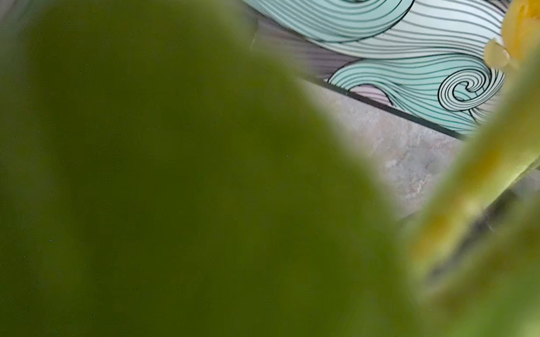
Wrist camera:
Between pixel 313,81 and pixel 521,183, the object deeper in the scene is pixel 313,81.
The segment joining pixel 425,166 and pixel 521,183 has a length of 54 centimetres.
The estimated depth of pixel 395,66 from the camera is 58 centimetres.
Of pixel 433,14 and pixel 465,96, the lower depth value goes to pixel 433,14.
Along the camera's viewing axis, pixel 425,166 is 56 centimetres out.
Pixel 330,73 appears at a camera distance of 62 centimetres.
